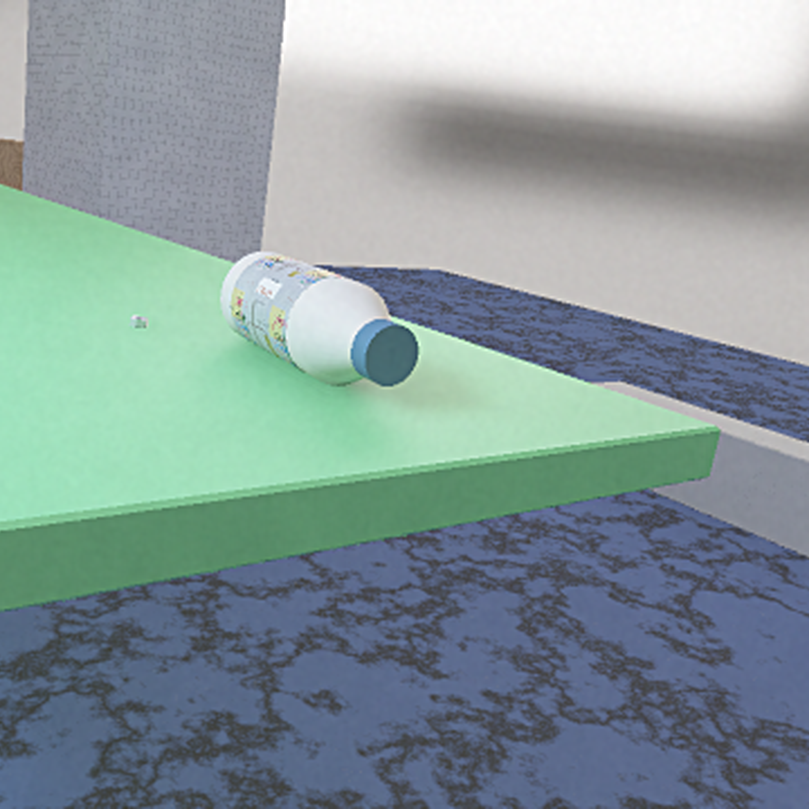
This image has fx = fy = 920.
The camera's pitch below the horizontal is 15 deg.
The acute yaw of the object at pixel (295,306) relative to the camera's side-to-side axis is 56 deg.
